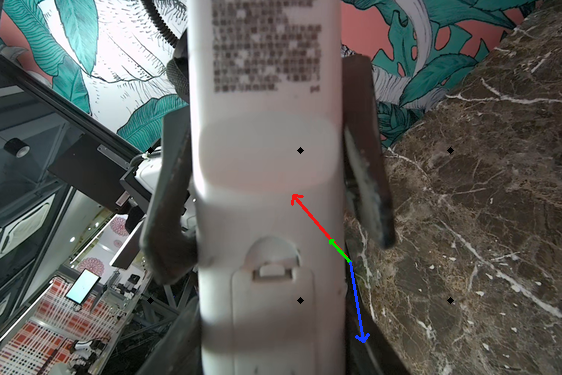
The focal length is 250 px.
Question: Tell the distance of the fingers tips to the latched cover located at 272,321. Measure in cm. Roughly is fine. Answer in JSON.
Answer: {"result_cm": 2}

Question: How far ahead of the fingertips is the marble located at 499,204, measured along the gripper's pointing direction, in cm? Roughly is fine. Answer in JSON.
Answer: {"result_cm": 23}

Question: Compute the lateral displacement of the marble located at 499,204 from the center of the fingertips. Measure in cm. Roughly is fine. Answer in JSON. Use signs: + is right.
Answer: {"right_cm": 32}

